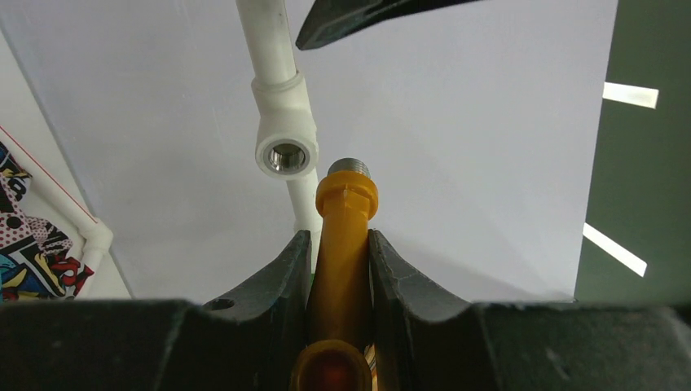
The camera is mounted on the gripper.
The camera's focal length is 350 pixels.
Find the depth of point (327,315). Report lengths in mm.
105 millimetres
Find the depth of point (614,270). Report lengths in mm.
1513 millimetres
Find the depth of point (292,303). Report lengths in mm.
83 millimetres
Find the depth of point (190,105). Report lengths in mm.
567 millimetres
